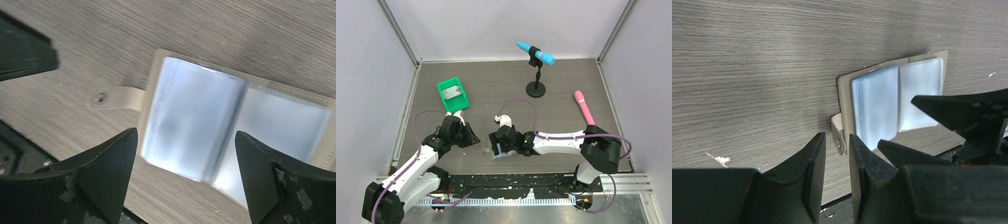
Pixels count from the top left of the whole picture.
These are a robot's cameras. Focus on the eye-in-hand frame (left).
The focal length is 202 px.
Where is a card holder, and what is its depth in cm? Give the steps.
Position in the image: (250, 121)
Edges: (200, 182), (233, 70)
Size in pixels = √((233 - 200)² + (182 - 70)²) = 117 px
Physical size ≈ 10.1 cm
Depth = focal length · physical size / size in pixels = 202 · 10.1 / 117 = 17.4 cm
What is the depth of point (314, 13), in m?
0.148
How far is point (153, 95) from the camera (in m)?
0.190
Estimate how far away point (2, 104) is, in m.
0.238
